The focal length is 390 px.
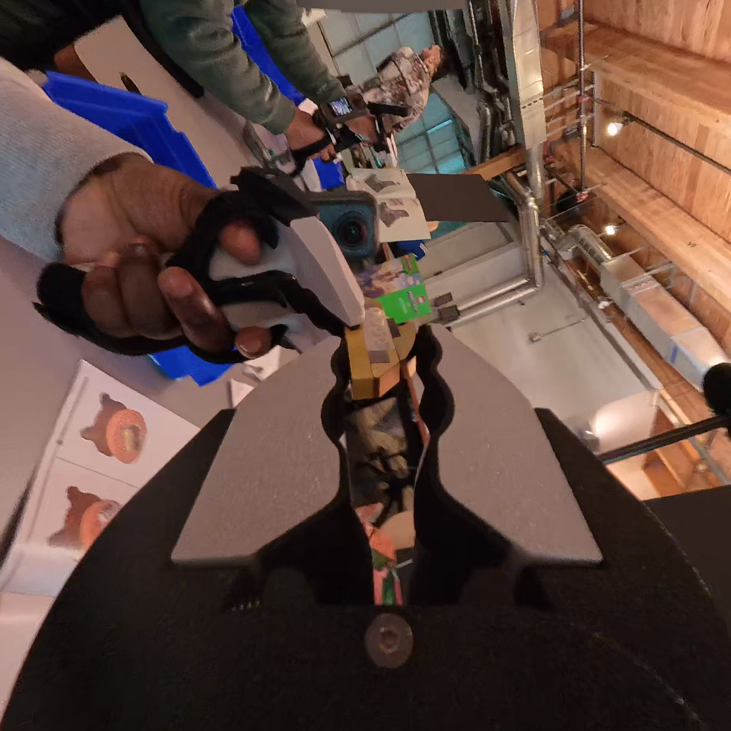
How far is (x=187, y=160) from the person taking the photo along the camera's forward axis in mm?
542

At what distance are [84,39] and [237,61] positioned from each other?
0.272 metres

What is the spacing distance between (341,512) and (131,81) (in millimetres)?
737

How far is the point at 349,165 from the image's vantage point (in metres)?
1.463

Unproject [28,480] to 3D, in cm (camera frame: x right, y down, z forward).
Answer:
(-25.1, 8.7, 31.4)

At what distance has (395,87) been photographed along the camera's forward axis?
281.0 centimetres

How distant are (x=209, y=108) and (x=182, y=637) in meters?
1.005

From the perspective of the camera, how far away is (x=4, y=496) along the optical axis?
29.6 cm

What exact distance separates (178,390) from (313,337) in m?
0.372

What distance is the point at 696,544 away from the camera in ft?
1.377

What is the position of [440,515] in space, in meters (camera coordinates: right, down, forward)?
(0.014, 0.027, 0.069)

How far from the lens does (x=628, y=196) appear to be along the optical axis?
3.954 metres

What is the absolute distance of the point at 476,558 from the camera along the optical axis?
2.58 inches

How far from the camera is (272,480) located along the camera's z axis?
0.249ft

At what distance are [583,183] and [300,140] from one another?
4510 millimetres

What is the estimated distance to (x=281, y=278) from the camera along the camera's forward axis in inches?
7.63

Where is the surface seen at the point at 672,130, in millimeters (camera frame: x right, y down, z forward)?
(2739, -2092, 3337)
